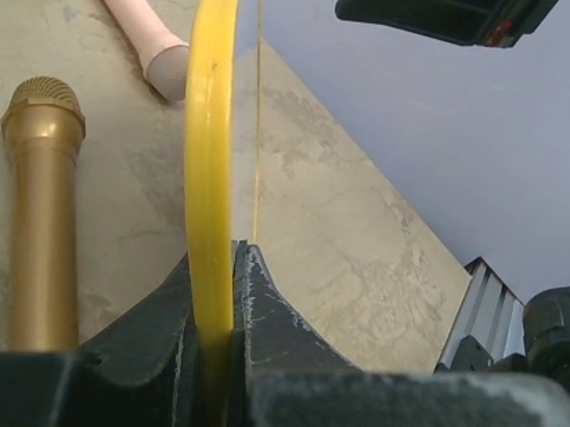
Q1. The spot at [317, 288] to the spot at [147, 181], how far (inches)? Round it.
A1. 7 inches.

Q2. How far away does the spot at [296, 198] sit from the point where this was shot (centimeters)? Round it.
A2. 53 centimeters.

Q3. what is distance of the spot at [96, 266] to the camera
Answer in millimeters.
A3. 322 millimeters.

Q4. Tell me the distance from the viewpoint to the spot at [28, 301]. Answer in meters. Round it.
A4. 0.25 meters.

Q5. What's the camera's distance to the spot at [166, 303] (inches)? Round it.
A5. 4 inches.

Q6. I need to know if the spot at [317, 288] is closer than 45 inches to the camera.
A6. Yes.

